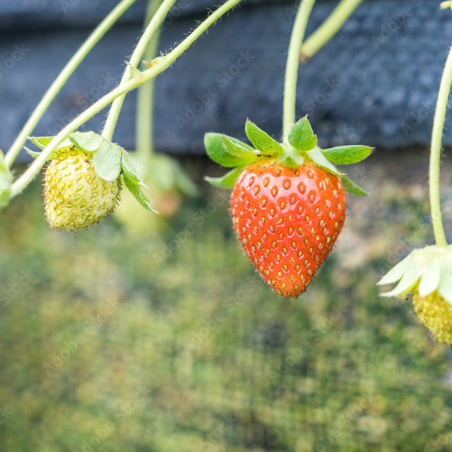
* **true width of the unripe green strawberry located at (76, 192):** 2 cm
* **the green strawberry calyx located at (282, 153) size along longest axis:** 4 cm
* **the ripe red strawberry located at (287, 221) width (real):** 3 cm
